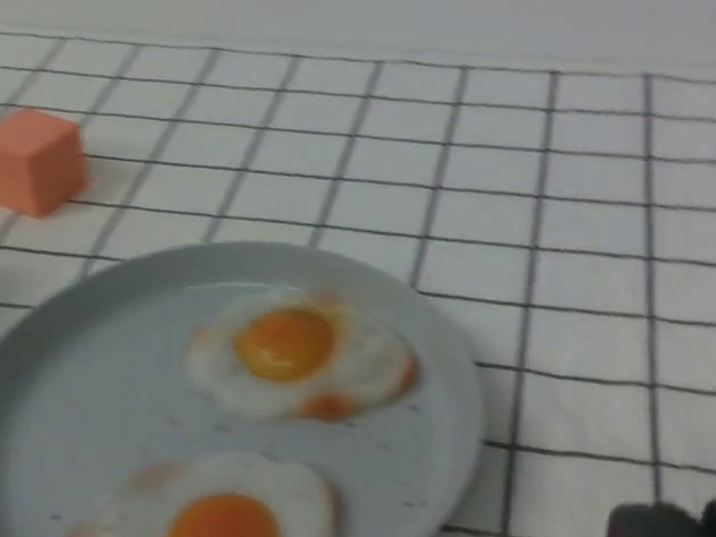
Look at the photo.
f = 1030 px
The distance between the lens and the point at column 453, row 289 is 441 mm.
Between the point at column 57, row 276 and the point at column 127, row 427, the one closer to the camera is the point at column 127, row 427.
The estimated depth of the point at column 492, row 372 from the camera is 401 mm.
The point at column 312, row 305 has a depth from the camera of 419 mm.
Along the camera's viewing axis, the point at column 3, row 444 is 362 mm out.
